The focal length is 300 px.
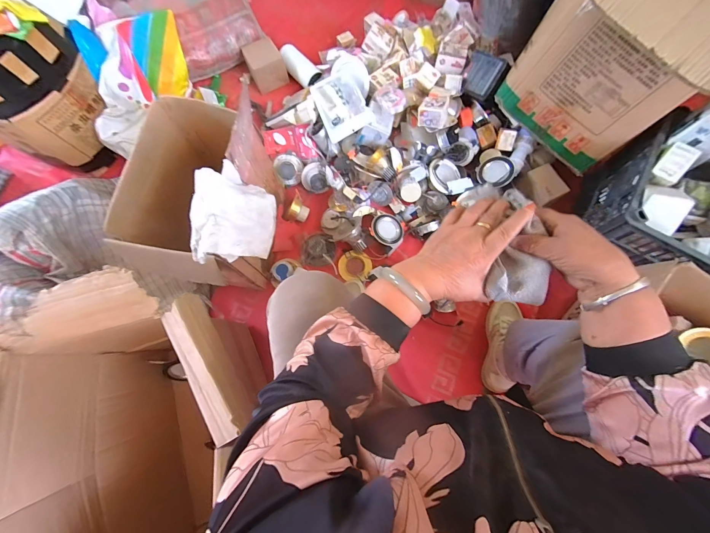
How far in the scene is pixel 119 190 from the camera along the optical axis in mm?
584

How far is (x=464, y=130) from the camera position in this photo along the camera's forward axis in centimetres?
90.5

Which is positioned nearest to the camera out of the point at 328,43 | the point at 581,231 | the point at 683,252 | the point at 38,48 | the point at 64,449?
the point at 581,231

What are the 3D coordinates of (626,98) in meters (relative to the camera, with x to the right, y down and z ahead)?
(0.602, -0.372, 0.662)

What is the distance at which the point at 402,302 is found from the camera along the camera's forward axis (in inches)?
13.54

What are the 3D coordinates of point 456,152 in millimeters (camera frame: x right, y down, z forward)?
(303, -340, 890)

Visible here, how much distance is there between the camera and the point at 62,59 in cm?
79.4

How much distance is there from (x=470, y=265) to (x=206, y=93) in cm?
109.6

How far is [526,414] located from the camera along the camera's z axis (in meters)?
0.309

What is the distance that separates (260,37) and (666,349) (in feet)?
4.379

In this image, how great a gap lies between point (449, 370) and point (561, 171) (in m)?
0.645

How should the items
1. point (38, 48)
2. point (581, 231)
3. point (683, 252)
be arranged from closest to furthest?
point (581, 231) < point (683, 252) < point (38, 48)

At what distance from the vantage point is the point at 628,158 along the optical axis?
2.645ft

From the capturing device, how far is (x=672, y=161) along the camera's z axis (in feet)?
2.090

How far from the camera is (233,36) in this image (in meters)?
1.006

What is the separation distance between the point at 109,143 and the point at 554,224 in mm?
1199

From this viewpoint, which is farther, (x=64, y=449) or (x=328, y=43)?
(x=328, y=43)

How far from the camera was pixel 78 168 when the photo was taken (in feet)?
3.305

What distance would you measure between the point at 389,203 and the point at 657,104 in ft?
2.073

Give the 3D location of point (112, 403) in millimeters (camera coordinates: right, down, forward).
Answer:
(-504, 284, 620)

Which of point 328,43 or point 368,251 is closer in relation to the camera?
point 368,251

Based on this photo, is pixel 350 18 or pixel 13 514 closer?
pixel 13 514

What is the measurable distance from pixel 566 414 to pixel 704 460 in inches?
5.27
